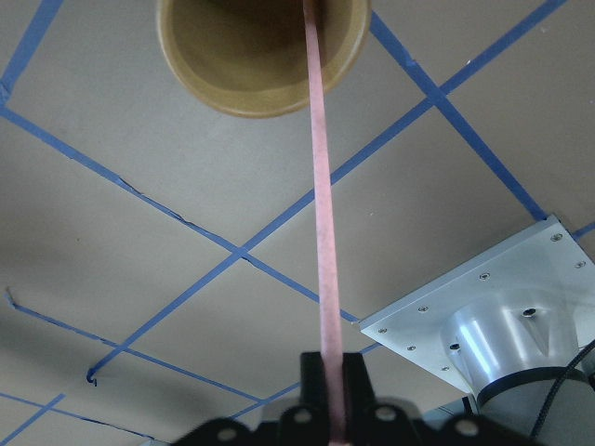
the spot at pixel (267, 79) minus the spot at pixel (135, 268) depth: -23 cm.
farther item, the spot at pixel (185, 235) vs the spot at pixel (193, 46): The spot at pixel (185, 235).
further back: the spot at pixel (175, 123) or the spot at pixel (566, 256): The spot at pixel (566, 256).
